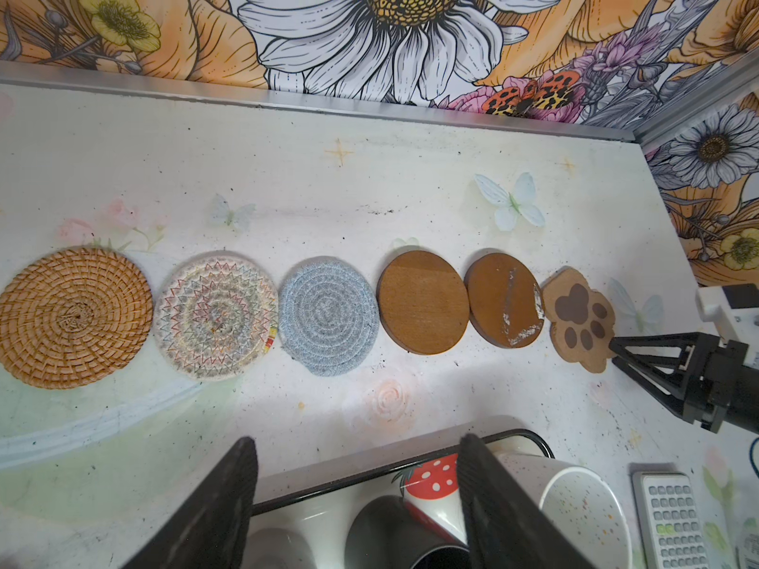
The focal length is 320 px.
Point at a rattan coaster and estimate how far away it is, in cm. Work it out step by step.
Location: (72, 318)
Edges: (46, 257), (96, 380)
Apparent size = sqrt((96 - 46)^2 + (380 - 257)^2) = 133 px
Real size: about 10.6 cm
Distance = focal length * real size / apparent size = 320 * 10.6 / 133 = 25.5 cm
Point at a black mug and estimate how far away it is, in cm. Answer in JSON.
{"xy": [394, 538], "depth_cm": 22.6}
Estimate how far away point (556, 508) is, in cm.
29.7
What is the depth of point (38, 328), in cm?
25.0
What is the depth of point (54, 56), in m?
0.328
